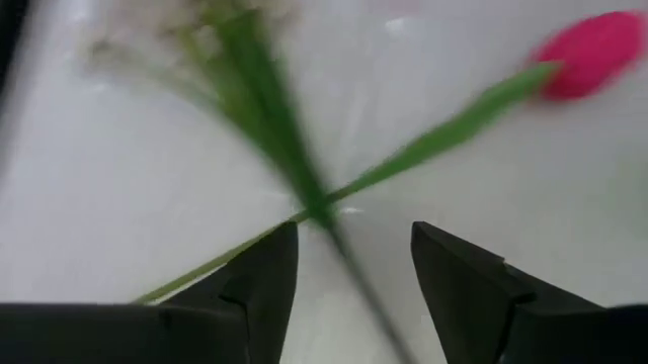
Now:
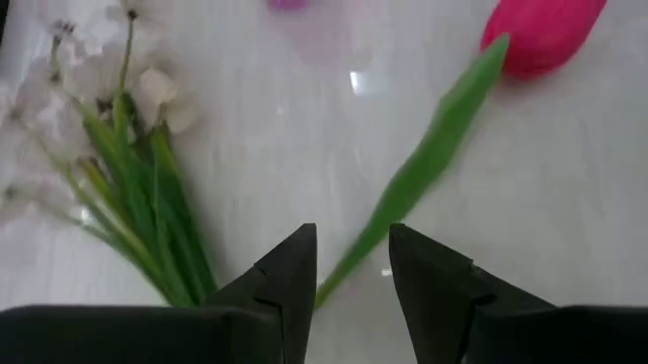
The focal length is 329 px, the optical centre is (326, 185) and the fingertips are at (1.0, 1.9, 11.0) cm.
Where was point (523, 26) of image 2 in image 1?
[569, 59]
